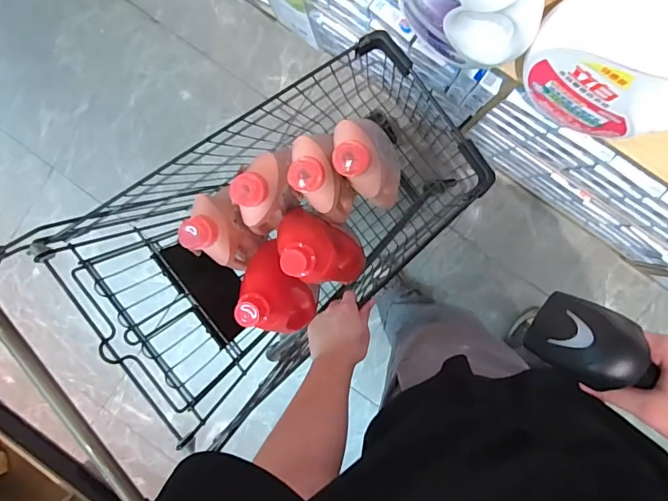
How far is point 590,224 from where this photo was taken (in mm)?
1309

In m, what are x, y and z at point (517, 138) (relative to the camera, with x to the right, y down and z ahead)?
(0.401, -0.245, 1.038)

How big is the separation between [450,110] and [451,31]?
45.3 cm

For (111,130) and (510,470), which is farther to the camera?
(111,130)

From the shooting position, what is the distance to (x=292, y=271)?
77.5cm

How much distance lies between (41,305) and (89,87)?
861 mm

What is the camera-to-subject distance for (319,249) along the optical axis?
33.85 inches

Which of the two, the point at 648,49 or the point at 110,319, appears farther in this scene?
the point at 110,319

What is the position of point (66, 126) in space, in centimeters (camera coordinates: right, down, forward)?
(-101.7, -46.8, 173.9)

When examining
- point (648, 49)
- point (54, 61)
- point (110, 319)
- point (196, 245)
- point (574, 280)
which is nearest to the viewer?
point (648, 49)

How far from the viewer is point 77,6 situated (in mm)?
1734

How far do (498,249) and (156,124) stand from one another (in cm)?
126.9

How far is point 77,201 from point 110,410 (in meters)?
0.810

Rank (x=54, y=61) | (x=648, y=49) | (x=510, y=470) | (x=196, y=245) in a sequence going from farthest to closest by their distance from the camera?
(x=54, y=61)
(x=196, y=245)
(x=648, y=49)
(x=510, y=470)

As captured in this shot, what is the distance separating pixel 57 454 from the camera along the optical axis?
1.813 meters

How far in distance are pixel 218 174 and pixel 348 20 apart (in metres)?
0.448

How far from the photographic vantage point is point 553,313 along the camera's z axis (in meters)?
0.450

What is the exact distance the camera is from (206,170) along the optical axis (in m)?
0.911

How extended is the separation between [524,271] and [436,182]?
702 millimetres

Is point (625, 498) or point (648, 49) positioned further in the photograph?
point (648, 49)

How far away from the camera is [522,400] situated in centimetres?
54.2

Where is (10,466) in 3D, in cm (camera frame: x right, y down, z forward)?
(-121.1, 80.7, 171.0)

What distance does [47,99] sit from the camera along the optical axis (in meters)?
1.763
